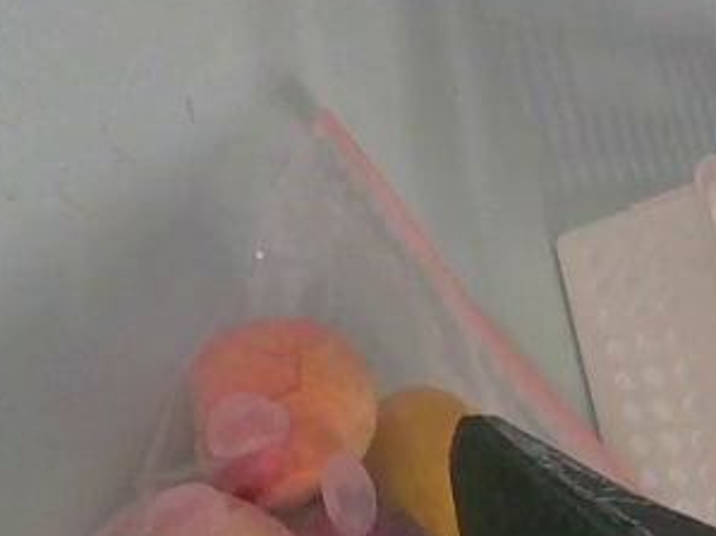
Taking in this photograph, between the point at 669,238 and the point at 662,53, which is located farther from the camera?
the point at 662,53

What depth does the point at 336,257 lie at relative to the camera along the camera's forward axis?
42.8cm

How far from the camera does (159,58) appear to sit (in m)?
0.389

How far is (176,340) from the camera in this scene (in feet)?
1.203

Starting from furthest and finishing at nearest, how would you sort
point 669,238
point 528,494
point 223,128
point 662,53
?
point 662,53 > point 669,238 > point 223,128 > point 528,494

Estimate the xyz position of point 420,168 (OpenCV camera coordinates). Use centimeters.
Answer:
(2.5, -4.4, 47.4)

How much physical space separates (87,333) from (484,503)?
0.758 ft

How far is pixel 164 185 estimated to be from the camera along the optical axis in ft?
1.241

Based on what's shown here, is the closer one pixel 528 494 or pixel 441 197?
pixel 528 494

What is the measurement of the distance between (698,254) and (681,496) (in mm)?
108

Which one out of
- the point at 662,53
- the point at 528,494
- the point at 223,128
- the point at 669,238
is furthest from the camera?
the point at 662,53

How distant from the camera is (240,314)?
389 millimetres

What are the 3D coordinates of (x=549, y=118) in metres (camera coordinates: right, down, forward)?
(0.092, -0.074, 0.547)

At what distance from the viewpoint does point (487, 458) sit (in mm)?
139

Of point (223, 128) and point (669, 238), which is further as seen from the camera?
point (669, 238)

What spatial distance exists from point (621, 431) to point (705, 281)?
0.273 feet

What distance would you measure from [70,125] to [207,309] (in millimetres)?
83

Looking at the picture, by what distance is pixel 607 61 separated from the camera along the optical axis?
59.3cm

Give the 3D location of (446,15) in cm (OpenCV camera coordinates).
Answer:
(3.9, -11.9, 51.2)

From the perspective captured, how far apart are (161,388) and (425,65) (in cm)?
21.4

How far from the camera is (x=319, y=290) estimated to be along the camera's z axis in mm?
419

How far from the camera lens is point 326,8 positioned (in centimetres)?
45.7

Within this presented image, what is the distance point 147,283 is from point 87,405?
0.051 meters
